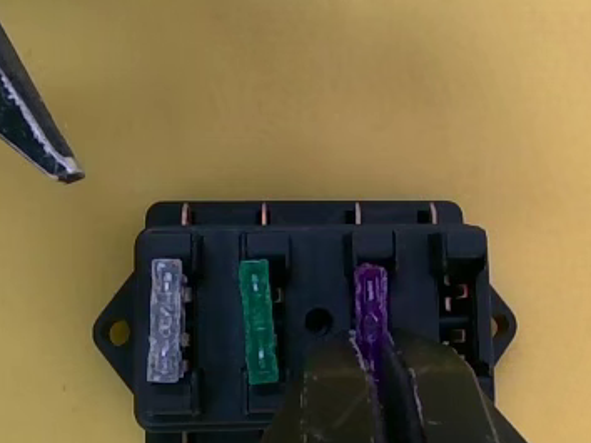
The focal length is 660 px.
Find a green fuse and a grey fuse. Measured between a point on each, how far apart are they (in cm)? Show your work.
Green fuse: at (262, 366), depth ≈ 11.5 cm
Grey fuse: at (166, 366), depth ≈ 11.2 cm
Difference across the image ≈ 1.6 cm
Depth difference = 11.5 − 11.2 = 0.3 cm
Distance = √(difference across the image² + depth difference²) = √(1.6² + 0.3²) = 1.6 cm
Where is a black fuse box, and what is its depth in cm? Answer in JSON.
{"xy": [202, 418], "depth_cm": 11.8}
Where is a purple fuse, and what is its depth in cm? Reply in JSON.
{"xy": [369, 280], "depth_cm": 11.5}
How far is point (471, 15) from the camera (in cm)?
14.9
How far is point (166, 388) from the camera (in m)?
0.116
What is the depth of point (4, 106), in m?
0.082
